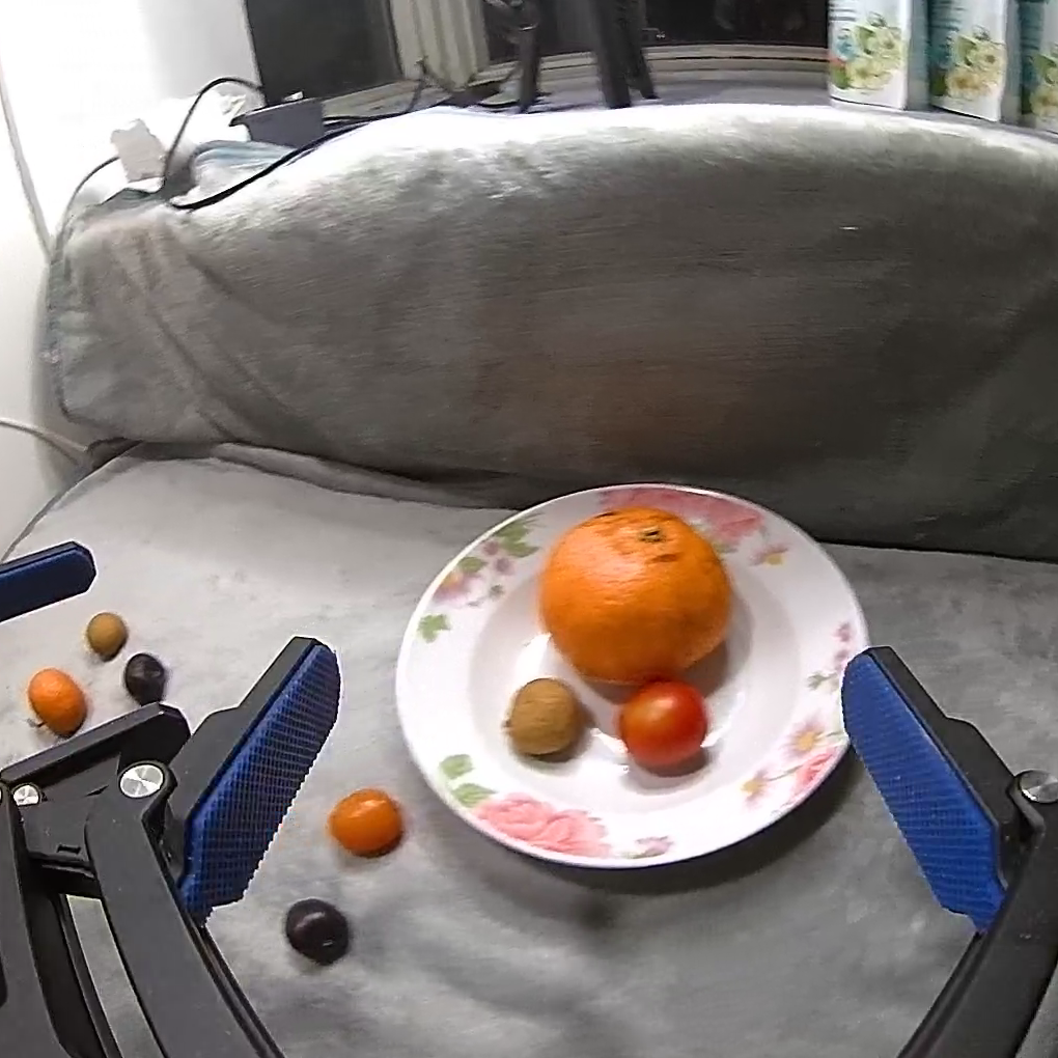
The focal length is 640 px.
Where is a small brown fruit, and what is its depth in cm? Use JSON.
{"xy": [544, 716], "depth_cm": 22.0}
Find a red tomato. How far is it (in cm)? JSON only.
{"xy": [663, 724], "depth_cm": 20.7}
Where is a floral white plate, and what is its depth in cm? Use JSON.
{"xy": [801, 755], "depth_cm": 19.2}
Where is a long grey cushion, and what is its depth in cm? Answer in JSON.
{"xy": [687, 314], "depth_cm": 24.7}
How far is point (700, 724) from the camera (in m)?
0.209
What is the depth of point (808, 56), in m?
0.763
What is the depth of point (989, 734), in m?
0.201
